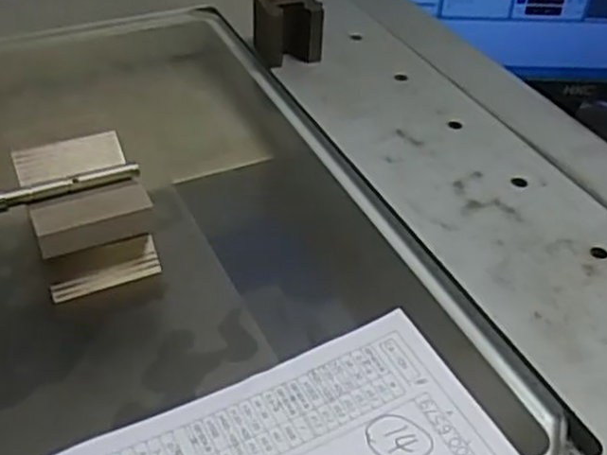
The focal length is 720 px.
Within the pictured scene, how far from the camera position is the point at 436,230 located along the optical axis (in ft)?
0.967

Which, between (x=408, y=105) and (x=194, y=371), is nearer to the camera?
(x=194, y=371)

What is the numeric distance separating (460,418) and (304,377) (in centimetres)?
5.1

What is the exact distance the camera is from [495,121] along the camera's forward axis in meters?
0.355

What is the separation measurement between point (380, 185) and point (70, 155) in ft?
0.422

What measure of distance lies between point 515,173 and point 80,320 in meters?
0.196

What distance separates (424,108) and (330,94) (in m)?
0.049

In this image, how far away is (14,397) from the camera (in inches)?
9.04

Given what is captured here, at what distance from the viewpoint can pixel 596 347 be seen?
0.830ft

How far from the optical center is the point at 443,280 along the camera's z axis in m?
0.277

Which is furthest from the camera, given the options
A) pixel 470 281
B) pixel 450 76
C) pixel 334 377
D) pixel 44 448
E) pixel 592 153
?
pixel 450 76

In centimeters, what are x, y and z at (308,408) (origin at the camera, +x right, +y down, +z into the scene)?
(0.2, 5.7, 22.9)

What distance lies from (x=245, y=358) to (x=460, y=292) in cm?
8.6

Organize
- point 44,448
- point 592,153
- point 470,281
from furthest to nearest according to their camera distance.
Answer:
point 592,153, point 470,281, point 44,448

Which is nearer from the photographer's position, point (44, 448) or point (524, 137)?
point (44, 448)

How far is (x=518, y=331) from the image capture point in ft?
0.842

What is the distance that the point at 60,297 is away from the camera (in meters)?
0.246

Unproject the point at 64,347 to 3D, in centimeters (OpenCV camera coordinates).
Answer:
(-8.0, 4.0, 24.5)

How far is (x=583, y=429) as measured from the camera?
231 mm

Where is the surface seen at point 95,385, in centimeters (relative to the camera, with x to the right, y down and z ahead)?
(-6.7, 5.1, 23.4)

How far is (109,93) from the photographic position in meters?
0.362

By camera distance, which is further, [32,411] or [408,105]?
[408,105]

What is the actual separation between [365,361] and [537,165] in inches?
5.66
